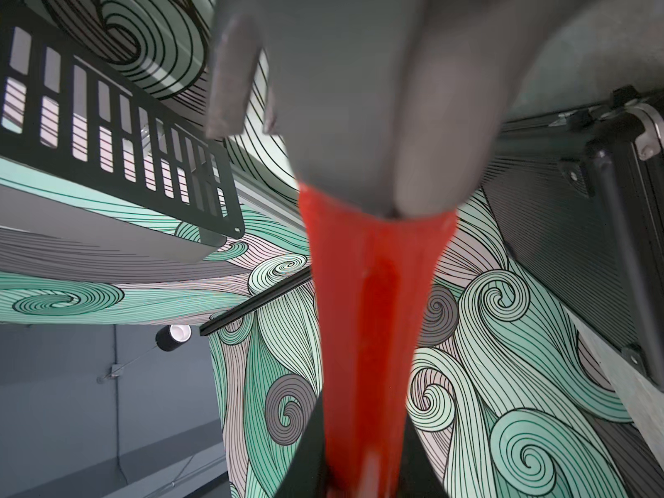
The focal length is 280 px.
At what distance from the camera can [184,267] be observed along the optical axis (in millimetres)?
653

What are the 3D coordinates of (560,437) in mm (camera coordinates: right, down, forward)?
(450, 347, 515)

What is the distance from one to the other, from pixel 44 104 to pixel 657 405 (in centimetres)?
67.0

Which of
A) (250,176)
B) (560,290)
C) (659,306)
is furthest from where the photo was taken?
(250,176)

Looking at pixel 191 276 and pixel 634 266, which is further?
pixel 191 276

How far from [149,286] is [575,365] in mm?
935

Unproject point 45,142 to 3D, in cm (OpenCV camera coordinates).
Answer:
(-17.1, -6.0, 18.4)

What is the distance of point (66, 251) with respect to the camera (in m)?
0.50

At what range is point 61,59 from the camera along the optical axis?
8.57 inches

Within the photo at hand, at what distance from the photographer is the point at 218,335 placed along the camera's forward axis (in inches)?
38.94

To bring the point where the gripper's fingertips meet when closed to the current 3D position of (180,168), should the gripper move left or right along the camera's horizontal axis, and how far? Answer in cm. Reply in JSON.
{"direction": "left", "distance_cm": 14.9}

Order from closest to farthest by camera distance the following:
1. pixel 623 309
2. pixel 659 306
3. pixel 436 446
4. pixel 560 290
1. pixel 659 306
2. pixel 623 309
3. pixel 560 290
4. pixel 436 446

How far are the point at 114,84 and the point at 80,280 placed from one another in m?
0.49

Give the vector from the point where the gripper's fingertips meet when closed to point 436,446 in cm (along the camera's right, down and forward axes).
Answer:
(22.8, 36.4, 51.9)

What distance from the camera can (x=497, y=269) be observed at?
62.7 cm

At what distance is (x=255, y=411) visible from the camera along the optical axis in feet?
2.81

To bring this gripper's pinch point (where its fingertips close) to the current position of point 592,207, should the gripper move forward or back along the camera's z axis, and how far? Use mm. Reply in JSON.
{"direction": "forward", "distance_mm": 87}

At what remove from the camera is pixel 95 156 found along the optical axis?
20.7 centimetres

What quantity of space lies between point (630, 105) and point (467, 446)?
65.5 centimetres

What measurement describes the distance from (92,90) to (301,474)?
0.29 m

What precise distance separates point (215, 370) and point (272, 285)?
13.36 inches

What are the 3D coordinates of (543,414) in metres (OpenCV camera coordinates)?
(0.430, 0.314, 0.536)

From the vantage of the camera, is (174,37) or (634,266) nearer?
(634,266)

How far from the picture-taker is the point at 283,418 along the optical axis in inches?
31.79

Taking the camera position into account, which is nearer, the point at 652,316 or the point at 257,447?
the point at 652,316

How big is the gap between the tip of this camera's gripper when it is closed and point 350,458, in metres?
0.04

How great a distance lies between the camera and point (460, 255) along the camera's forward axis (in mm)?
671
